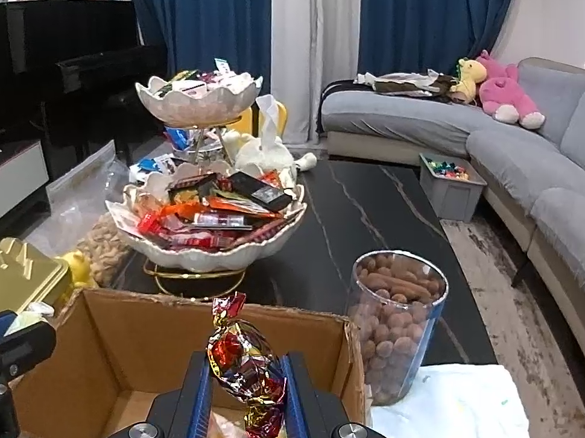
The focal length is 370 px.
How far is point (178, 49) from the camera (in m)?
2.257
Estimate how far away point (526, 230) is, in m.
1.043
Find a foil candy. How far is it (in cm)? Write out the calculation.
Pixel: (250, 372)
Edges: (218, 382), (273, 353)
Size in pixels = √((273 − 218)² + (382 − 353)²) = 62 px
Actual size ≈ 1.9 cm
Distance = focal length × actual size ÷ size in pixels = 370 × 1.9 ÷ 62 = 11.3 cm
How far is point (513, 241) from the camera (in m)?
1.369
